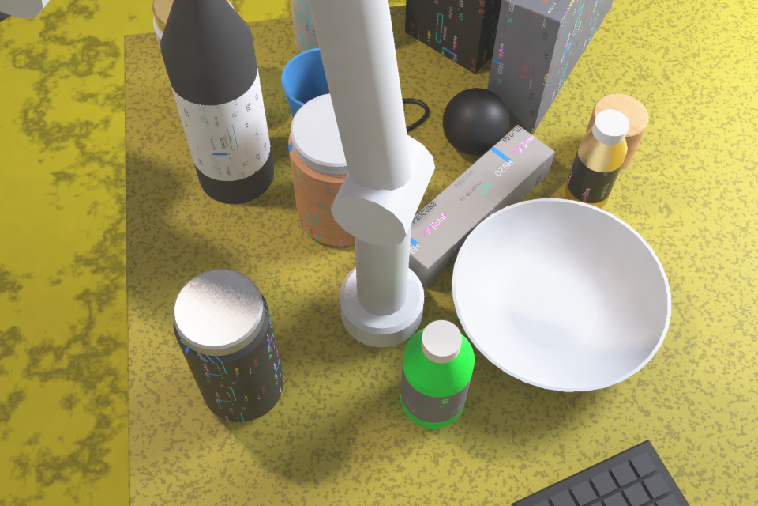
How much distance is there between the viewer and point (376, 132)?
0.562 meters

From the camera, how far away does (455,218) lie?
82.4 cm

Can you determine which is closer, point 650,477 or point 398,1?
point 650,477

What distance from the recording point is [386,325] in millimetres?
772

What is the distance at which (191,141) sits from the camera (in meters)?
0.809

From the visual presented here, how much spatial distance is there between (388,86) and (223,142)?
0.293 meters

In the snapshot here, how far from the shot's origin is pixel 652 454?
73.6 centimetres

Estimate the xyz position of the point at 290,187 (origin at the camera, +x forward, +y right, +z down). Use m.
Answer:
(0.887, -0.088, -0.065)

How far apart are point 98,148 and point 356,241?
1.228 m

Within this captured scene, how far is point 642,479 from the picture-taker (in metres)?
0.726

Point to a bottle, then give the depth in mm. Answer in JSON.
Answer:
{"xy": [436, 375], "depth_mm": 681}

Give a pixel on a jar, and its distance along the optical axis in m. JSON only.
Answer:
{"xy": [229, 344], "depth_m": 0.635}

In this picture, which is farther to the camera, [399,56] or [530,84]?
[399,56]

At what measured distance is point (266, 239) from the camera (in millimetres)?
856

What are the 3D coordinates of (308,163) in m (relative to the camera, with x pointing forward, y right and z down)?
(0.750, -0.060, -0.076)

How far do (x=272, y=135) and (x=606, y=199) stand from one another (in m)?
0.343

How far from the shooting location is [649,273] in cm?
80.3

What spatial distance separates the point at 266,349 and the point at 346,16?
0.290m

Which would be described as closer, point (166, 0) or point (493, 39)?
point (166, 0)
